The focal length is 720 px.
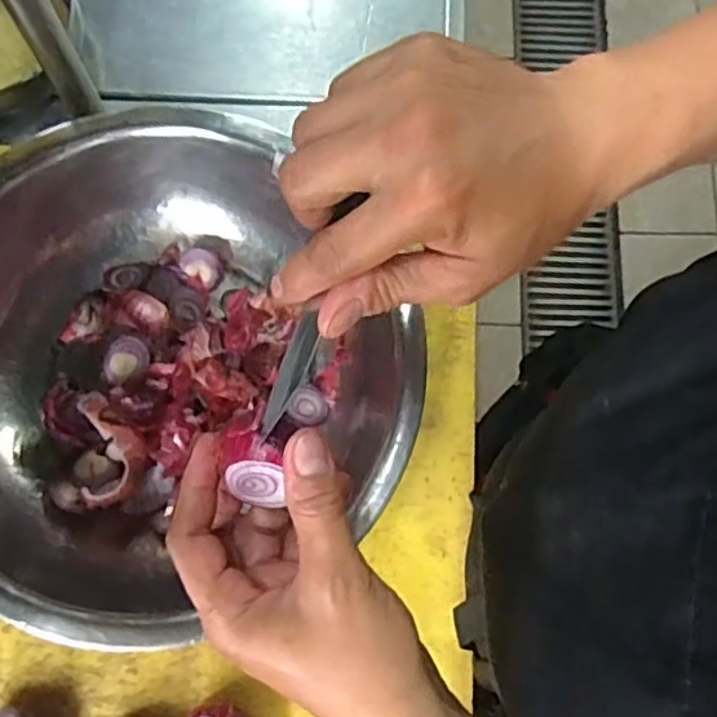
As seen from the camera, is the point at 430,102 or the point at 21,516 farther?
the point at 21,516

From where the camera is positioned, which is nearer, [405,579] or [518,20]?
[405,579]

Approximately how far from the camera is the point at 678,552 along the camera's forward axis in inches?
9.65

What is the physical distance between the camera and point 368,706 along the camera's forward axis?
269 millimetres

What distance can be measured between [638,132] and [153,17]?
482 millimetres

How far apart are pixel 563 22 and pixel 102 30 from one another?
4.538 feet

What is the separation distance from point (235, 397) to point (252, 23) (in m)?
0.353

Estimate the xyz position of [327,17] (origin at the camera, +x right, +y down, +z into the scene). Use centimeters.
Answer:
(-2.8, -29.2, 62.5)

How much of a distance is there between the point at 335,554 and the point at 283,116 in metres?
0.431

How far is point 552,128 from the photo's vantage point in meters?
0.264

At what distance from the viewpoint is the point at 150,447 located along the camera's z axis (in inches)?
18.56

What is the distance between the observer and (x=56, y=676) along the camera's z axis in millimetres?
463

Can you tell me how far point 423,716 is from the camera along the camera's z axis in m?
0.273

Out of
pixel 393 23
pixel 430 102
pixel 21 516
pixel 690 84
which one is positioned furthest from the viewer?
pixel 393 23

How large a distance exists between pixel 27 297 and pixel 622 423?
0.401 meters

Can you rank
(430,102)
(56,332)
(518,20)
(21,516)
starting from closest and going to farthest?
1. (430,102)
2. (21,516)
3. (56,332)
4. (518,20)

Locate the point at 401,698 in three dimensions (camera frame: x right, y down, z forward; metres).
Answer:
(0.016, 0.130, 0.272)

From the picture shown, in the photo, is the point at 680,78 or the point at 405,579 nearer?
the point at 680,78

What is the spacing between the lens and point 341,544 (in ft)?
0.915

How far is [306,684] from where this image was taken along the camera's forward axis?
0.889 feet

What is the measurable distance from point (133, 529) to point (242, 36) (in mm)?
418

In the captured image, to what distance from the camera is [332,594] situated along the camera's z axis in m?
0.274

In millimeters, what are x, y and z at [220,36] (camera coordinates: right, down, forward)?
(-119, -274, 617)
